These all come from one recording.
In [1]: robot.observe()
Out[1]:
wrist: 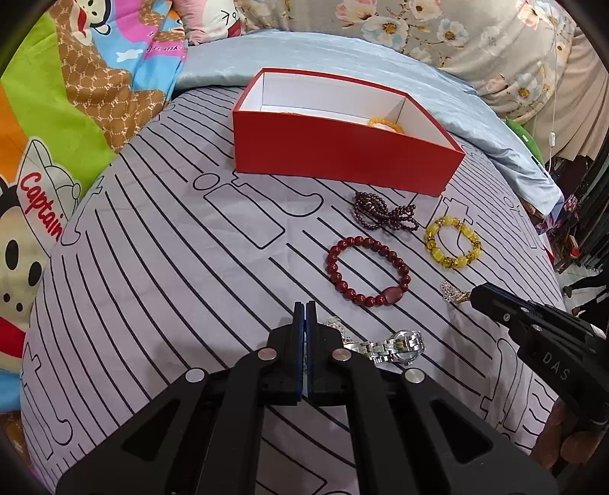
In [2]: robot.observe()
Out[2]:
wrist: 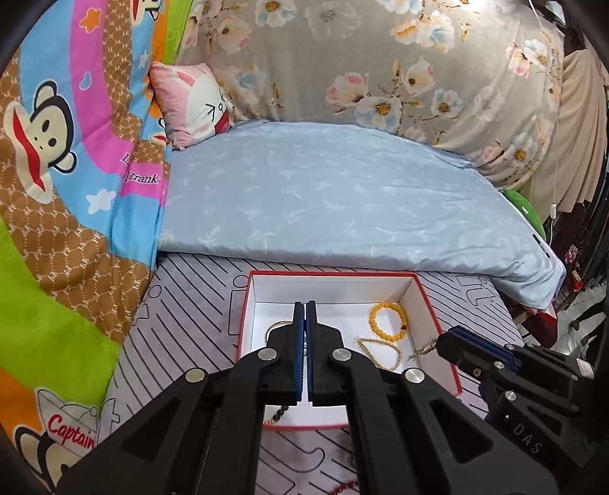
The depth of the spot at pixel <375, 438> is 4 cm.
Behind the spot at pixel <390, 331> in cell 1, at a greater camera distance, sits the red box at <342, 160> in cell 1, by 5 cm.
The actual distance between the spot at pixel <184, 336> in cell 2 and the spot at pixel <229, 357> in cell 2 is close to 7 cm.
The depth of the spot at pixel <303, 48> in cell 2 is 69 cm.
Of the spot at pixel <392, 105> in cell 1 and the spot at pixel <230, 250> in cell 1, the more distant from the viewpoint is the spot at pixel <392, 105> in cell 1.
